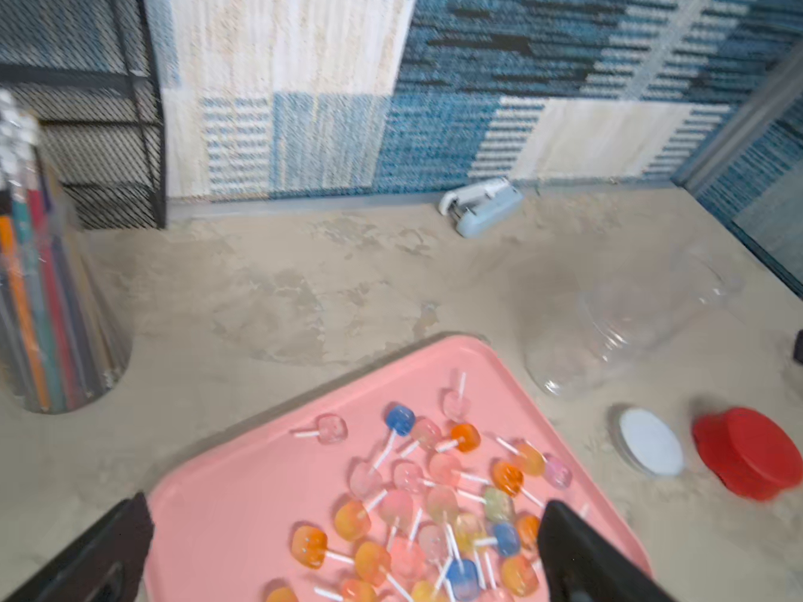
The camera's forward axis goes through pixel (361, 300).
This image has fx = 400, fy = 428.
Assuming camera axes x right, y up, z forward, what's the position vector of the white lid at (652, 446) with respect to the gripper fingertips, in m? Answer: (0.260, -0.070, 0.244)
